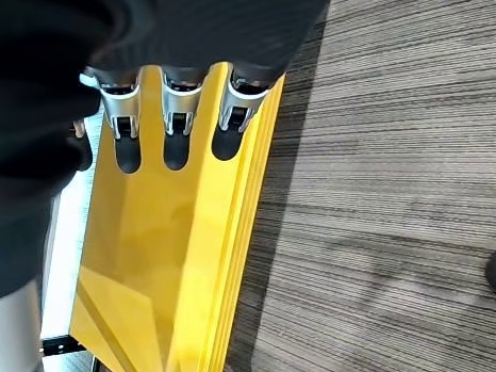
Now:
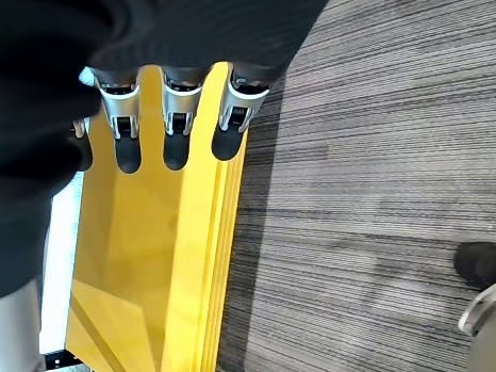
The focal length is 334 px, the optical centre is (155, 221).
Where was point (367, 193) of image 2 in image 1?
[397, 193]
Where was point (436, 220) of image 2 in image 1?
[470, 225]
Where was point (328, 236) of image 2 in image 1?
[351, 235]
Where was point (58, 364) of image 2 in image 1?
[61, 349]
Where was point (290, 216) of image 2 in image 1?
[311, 213]
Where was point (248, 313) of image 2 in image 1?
[259, 310]
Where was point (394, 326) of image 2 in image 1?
[414, 333]
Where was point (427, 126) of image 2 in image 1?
[469, 124]
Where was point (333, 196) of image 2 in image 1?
[359, 194]
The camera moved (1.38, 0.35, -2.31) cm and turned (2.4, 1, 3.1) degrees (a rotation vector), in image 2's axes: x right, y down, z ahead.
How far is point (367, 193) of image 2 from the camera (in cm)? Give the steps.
In image 1: (397, 193)
Lens distortion: small
With the camera's turn undone = (397, 193) rotated by (-2.4, -1, -3.1) degrees = (386, 195)
Parallax in x = 386 − 367 = 19 px
Pixels from centre = 386 − 155 = 231 px
Depth = (focal length × move right − pixels from centre × move ahead) / parallax = (334 × 1.38 − 231 × (-2.31)) / 19 = (460.92 − (-533.61)) / 19 = 994.53 / 19 = 52.3 cm
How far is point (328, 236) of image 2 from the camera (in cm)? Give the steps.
In image 1: (351, 235)
Lens distortion: small
With the camera's turn undone = (351, 235) rotated by (-2.4, -1, -3.1) degrees = (344, 238)
Parallax in x = 344 − 328 = 16 px
Pixels from centre = 344 − 155 = 189 px
Depth = (focal length × move right − pixels from centre × move ahead) / parallax = (334 × 1.38 − 189 × (-2.31)) / 16 = (460.92 − (-436.59)) / 16 = 897.51 / 16 = 56.1 cm
